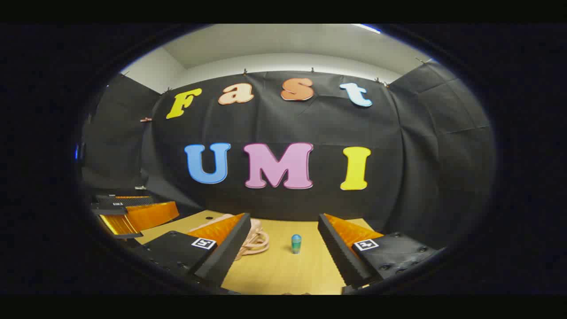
what depth is the bottle at x=296, y=244 at
I need it in inches. Spell it out. sixteen inches
what depth is the point at x=349, y=182 at
I need it in inches. Spell it out. twenty-six inches
The point at x=301, y=83 vs the point at x=196, y=238: is the first one farther from the camera? yes
What's the distance from my viewpoint to the point at x=316, y=160? I need it in inches. Spell it out. twenty-six inches
Straight-line distance, the point at x=380, y=171 to the bottle at x=296, y=244? I need it in inches. Spell it out. twenty-six inches
Estimate the true distance between the point at x=219, y=79 and the point at x=388, y=219. I need it in inches. Spell it out. sixty-eight inches
